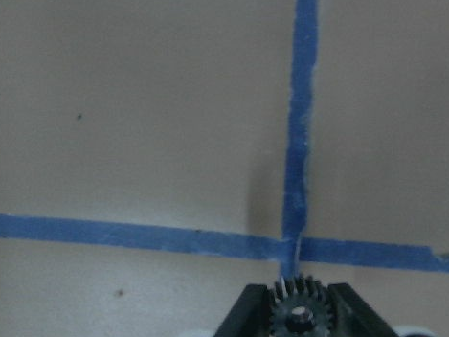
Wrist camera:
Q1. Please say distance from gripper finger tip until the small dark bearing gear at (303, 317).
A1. I'd put it at 19 mm.

